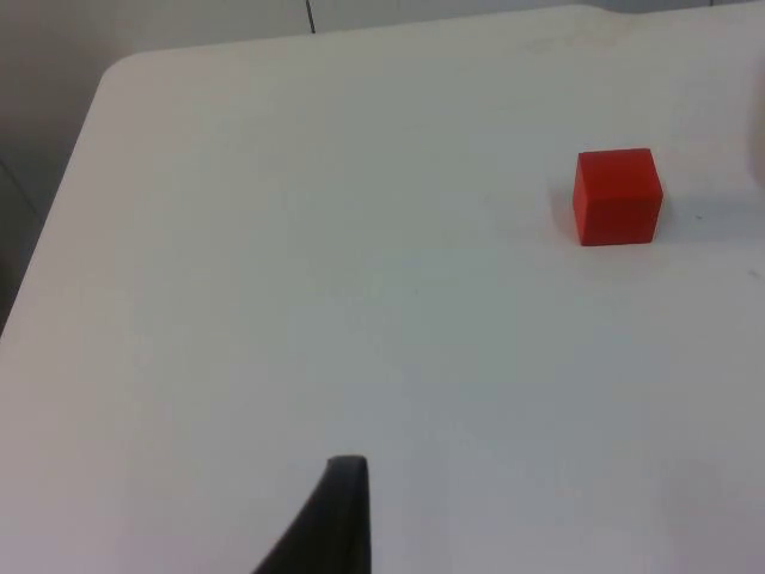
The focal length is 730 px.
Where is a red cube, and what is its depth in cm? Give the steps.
Position in the image: (617, 190)
Edge pixels: (615, 151), (620, 243)
Span in the image = √((620 − 615)² + (243 − 151)²) = 92 px
True span ≈ 6.5 cm
Depth = focal length × true span / span in the image = 730 × 6.5 / 92 = 51.6 cm
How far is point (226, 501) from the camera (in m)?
0.43
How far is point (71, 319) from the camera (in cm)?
53.4
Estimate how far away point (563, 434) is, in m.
0.44
